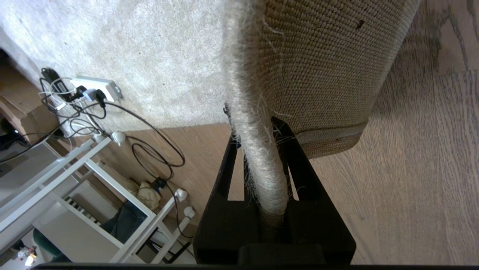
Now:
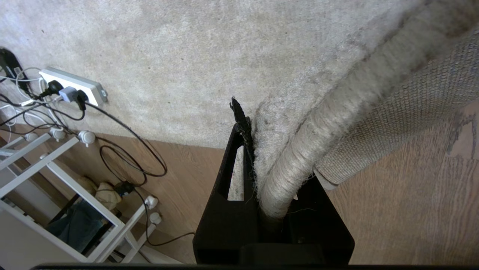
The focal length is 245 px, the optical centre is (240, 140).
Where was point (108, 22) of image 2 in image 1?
[101, 18]
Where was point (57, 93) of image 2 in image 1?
[82, 95]
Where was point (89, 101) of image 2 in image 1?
[107, 98]
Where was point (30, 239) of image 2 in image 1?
[85, 232]
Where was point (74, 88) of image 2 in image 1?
[94, 88]
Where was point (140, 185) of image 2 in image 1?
[168, 178]
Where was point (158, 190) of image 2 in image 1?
[184, 182]
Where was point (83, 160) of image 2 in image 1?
[124, 162]
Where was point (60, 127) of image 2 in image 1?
[99, 132]
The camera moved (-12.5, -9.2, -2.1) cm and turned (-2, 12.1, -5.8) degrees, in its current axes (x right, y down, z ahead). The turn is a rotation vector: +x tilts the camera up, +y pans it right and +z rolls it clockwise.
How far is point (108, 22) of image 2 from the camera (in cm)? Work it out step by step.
Same point in image 1: (101, 18)
Lens distortion: small
With the camera's turn undone = (101, 18) rotated by (2, -12.1, 5.8) degrees = (35, -32)
Shift in x = 35 − 108 = -73 px
Pixels from centre = 35 − 240 = -205 px
Depth = (focal length × move right − pixels from centre × move ahead) ÷ shift = (245 × (-12.5) − (-205) × (-2.1)) ÷ (-73) = (-3062.5 − 430.5) ÷ (-73) = -3493 ÷ (-73) = 47.8 cm
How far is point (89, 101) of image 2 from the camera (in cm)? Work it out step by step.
Same point in image 1: (107, 98)
Lens distortion: small
With the camera's turn undone = (107, 98) rotated by (2, -12.1, 5.8) degrees = (35, 63)
Shift in x = 35 − 89 = -54 px
Pixels from centre = 35 − 240 = -205 px
Depth = (focal length × move right − pixels from centre × move ahead) ÷ shift = (245 × (-12.5) − (-205) × (-2.1)) ÷ (-54) = (-3062.5 − 430.5) ÷ (-54) = -3493 ÷ (-54) = 64.7 cm
